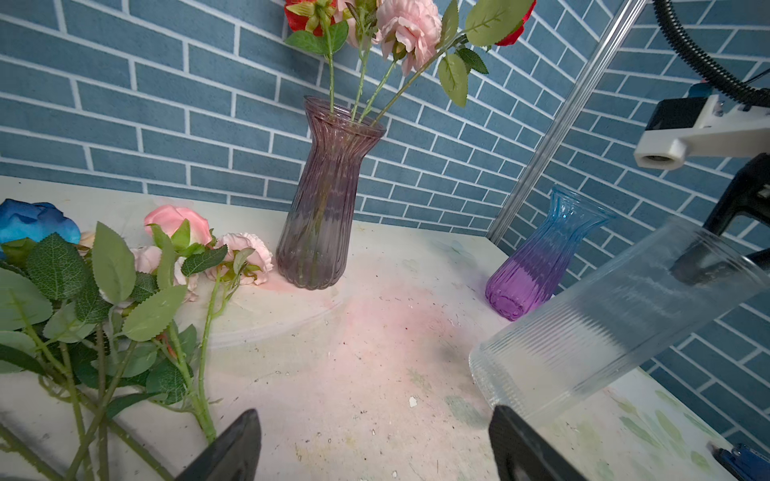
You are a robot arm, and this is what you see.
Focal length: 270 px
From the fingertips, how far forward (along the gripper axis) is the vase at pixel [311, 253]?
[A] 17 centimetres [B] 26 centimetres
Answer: [B]
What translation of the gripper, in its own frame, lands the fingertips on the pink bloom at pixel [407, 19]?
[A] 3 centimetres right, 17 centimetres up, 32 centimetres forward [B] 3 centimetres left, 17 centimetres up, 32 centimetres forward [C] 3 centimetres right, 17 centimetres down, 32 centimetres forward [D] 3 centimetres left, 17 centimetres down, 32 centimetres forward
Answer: [A]
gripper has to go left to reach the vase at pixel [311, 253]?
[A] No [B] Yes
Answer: [B]
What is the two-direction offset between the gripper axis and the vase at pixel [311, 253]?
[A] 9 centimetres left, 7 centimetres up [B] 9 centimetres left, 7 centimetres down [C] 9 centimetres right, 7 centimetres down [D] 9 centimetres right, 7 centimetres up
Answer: [B]
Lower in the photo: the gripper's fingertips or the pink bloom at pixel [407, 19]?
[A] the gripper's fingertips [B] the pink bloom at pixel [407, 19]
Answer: [A]
